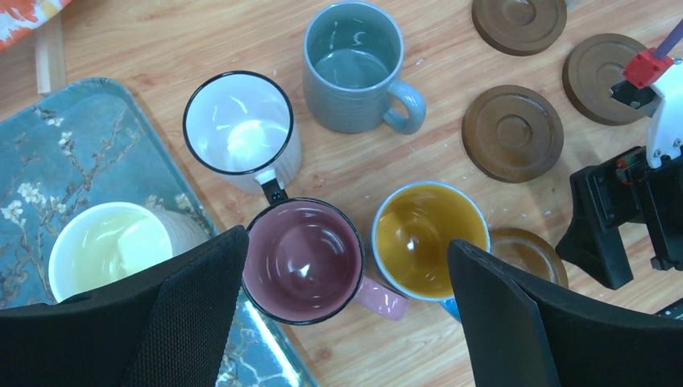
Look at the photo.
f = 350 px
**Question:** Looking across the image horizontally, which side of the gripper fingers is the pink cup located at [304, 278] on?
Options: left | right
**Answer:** left

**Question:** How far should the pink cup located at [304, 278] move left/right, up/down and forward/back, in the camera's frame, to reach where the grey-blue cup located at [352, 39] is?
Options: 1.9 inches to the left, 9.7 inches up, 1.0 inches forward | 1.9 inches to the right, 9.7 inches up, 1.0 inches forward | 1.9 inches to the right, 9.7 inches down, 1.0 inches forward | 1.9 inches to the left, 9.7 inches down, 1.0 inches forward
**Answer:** 1.9 inches to the right, 9.7 inches up, 1.0 inches forward

